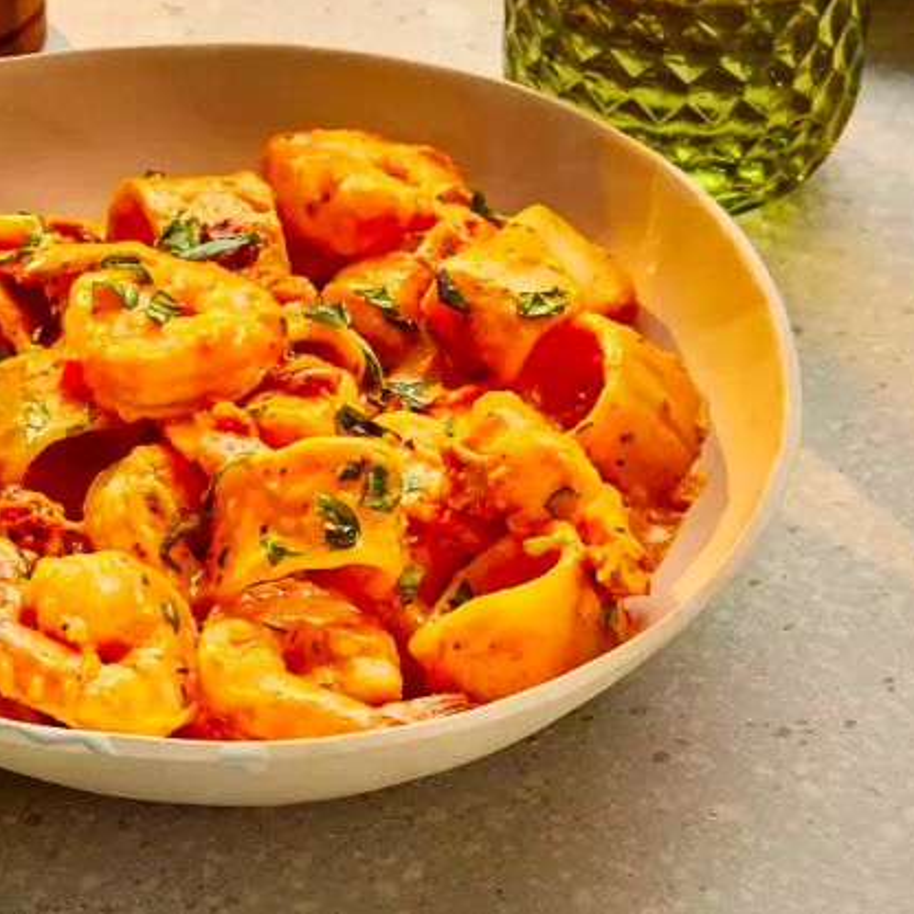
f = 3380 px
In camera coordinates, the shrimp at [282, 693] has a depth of 602 millimeters.
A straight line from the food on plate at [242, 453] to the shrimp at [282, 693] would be 61 millimeters long.
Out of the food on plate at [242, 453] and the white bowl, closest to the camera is the food on plate.
